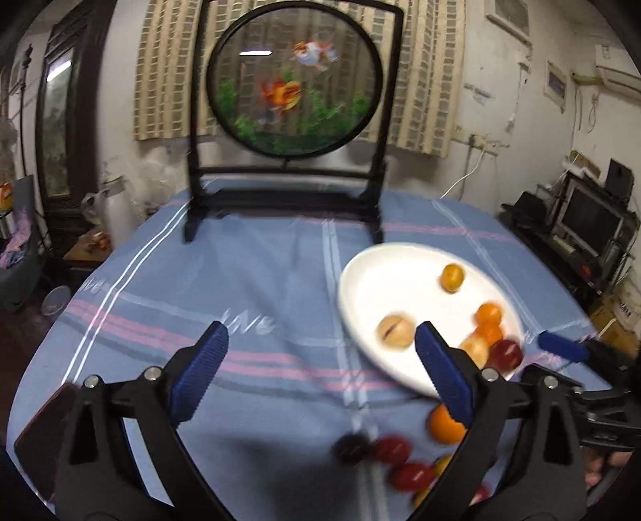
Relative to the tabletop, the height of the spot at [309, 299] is 0 cm.
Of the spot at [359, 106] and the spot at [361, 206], the spot at [361, 206] is lower.
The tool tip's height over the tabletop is 11 cm.
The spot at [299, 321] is 0 cm above the tabletop.
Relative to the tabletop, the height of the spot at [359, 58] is 31 cm.
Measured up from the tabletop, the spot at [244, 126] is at 17 cm.
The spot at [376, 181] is 9 cm above the tabletop.
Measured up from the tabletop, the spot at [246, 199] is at 4 cm.
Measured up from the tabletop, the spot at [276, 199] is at 4 cm.
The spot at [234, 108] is 20 cm above the tabletop.
